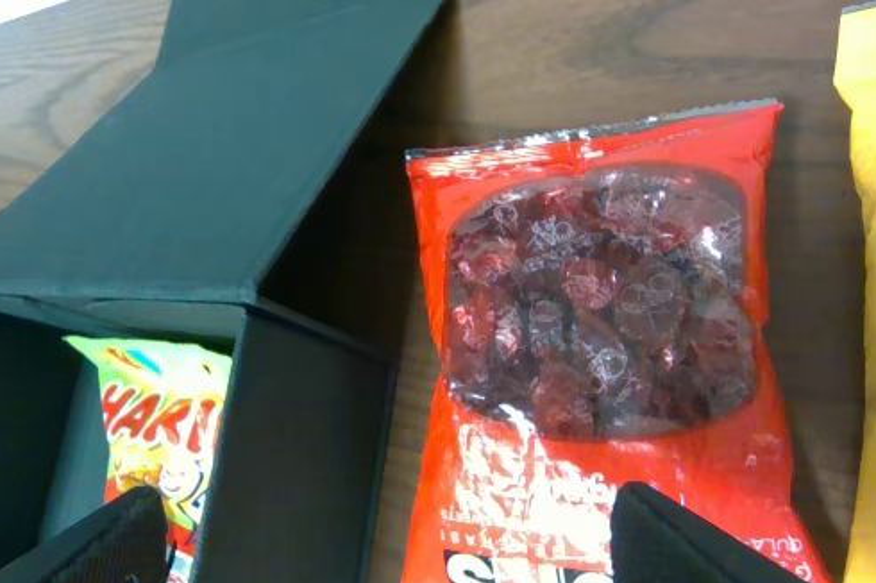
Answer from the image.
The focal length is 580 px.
Which direction, left or right, in the camera's frame, would you tell someone to slide the dark lid at [160, 215] so it sits level with the gripper side to side? right
If the dark lid at [160, 215] switched sides relative to the gripper, would it end up on the camera's left? no
